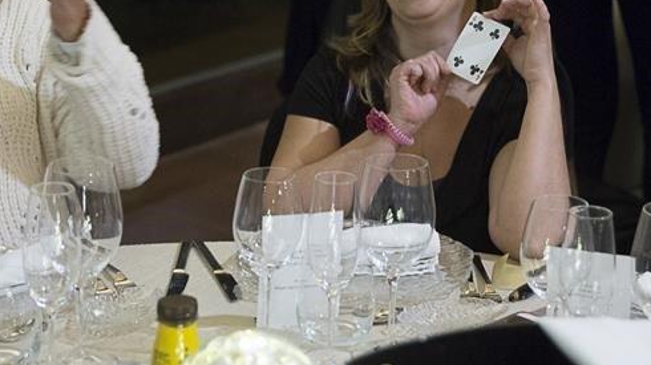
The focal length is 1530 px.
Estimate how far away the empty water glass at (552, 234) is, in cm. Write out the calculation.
Edges: (576, 196), (535, 296)
Actual size parallel to the image plane ≈ 13.4 cm
Apparent size = √((576 − 535)² + (296 − 196)²) = 108 px
Depth = focal length × actual size / apparent size = 1530 × 13.4 / 108 = 189.8 cm
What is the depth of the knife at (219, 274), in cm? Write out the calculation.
Edges: (197, 238), (237, 301)
Actual size parallel to the image plane ≈ 10.1 cm
Apparent size = √((237 − 197)² + (301 − 238)²) = 75 px
Depth = focal length × actual size / apparent size = 1530 × 10.1 / 75 = 206.0 cm
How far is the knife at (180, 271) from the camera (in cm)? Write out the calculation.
Edges: (190, 240), (173, 295)
Actual size parallel to the image plane ≈ 7.8 cm
Apparent size = √((190 − 173)² + (295 − 240)²) = 58 px
Depth = focal length × actual size / apparent size = 1530 × 7.8 / 58 = 205.8 cm
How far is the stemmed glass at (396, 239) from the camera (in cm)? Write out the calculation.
Edges: (393, 154), (393, 324)
Actual size parallel to the image plane ≈ 21.4 cm
Apparent size = 324 − 154 = 170 px
Depth = focal length × actual size / apparent size = 1530 × 21.4 / 170 = 192.6 cm
